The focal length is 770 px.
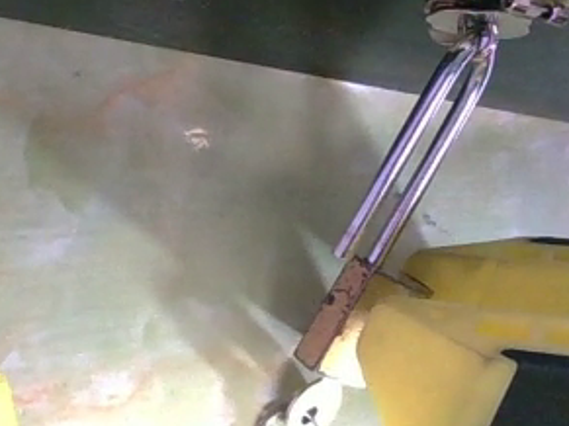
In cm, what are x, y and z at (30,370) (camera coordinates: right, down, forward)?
(-4.8, 2.9, 15.4)

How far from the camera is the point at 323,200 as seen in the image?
0.19 meters

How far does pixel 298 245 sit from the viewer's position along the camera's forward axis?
188mm

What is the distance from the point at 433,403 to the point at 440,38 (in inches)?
2.76

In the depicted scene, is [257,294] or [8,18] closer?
[8,18]

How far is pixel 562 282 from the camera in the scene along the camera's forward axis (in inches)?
6.97

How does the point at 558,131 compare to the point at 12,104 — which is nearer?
the point at 12,104

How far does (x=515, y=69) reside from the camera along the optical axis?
0.19 m

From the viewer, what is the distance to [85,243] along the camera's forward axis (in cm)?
16.1

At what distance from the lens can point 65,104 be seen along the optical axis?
161mm

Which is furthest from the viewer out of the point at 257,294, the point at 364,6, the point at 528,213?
the point at 528,213

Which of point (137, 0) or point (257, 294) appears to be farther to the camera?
point (257, 294)

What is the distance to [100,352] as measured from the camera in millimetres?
161

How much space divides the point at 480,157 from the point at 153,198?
0.335 feet

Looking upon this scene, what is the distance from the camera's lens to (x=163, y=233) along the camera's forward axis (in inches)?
6.69

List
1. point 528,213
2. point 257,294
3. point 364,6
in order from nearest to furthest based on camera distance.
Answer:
point 364,6
point 257,294
point 528,213

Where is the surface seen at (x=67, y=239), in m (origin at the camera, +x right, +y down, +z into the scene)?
(-0.043, 0.005, 0.159)

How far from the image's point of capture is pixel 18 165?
0.15 metres

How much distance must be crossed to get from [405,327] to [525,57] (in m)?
0.07

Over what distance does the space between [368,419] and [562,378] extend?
0.259 feet

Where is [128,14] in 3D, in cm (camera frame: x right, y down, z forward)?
(-3.1, -4.0, 15.3)

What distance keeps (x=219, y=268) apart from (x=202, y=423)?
0.03 meters

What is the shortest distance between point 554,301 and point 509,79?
0.191ft
